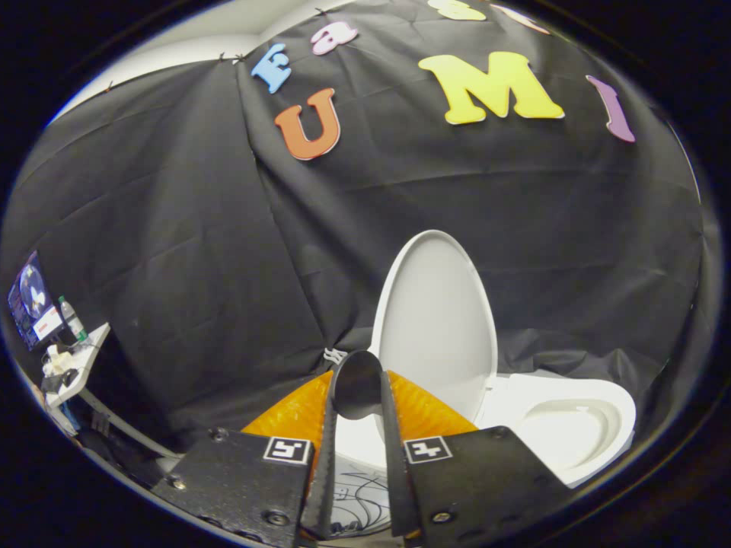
which nearer the spot at pixel (550,176) vs the spot at pixel (320,173) - The spot at pixel (550,176)
larger camera distance the spot at pixel (417,108) or the spot at pixel (380,226) - The spot at pixel (380,226)
the spot at pixel (266,152) to the spot at pixel (380,226) dist - 0.730 m
farther from viewpoint the spot at pixel (266,266) vs the spot at pixel (456,232) - The spot at pixel (266,266)
range to the spot at pixel (266,152) - 1.011 m
